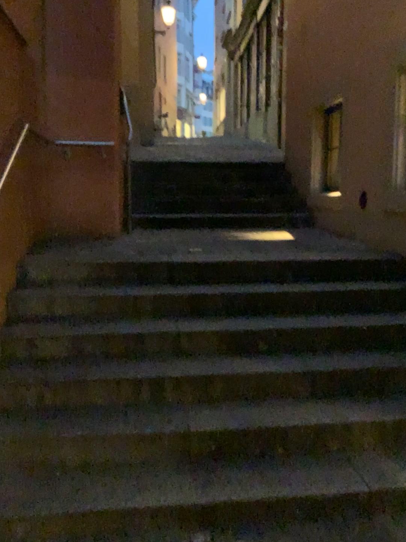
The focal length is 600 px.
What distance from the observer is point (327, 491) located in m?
2.65

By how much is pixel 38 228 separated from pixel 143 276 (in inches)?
42.4

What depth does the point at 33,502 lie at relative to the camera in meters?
2.54

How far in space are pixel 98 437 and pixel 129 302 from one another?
1165 millimetres

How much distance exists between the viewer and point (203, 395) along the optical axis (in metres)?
3.24

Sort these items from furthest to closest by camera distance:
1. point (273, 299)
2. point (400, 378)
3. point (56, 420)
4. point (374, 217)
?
point (374, 217) > point (273, 299) > point (400, 378) > point (56, 420)

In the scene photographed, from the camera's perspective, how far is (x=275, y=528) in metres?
2.58

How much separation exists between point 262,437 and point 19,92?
277 centimetres

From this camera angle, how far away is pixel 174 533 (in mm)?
2503

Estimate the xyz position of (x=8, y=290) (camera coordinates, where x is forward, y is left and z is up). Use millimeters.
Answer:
(3798, 1212, -121)

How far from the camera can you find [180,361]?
10.9 feet

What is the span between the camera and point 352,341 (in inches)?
145

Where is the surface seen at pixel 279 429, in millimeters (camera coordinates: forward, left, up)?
(2942, -369, -765)

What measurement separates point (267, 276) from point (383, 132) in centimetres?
162

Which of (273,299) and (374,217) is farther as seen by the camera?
(374,217)

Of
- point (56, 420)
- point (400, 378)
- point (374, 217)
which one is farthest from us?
point (374, 217)

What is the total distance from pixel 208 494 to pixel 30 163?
8.89 ft

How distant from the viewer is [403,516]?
264 cm

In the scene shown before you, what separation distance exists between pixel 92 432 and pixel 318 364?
1280 millimetres

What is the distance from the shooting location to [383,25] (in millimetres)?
4649

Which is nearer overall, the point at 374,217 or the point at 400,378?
the point at 400,378

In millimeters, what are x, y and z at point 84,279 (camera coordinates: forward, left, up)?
(4062, 793, -55)
